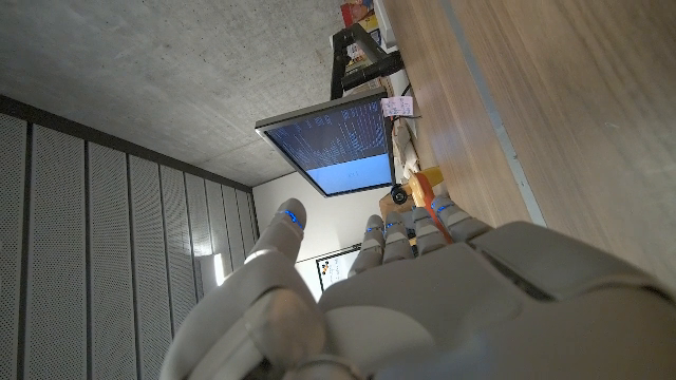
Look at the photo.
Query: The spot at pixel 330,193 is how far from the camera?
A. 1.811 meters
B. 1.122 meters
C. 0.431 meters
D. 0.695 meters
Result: B. 1.122 meters
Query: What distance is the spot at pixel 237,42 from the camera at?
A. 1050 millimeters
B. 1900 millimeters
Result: A. 1050 millimeters
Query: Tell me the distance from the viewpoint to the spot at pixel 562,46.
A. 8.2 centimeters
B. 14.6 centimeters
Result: B. 14.6 centimeters
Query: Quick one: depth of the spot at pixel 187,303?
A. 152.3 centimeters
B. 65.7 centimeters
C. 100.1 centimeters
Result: A. 152.3 centimeters
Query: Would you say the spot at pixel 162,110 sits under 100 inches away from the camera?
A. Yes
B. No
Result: A. Yes
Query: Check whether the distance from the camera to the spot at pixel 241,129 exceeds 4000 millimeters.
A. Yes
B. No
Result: B. No
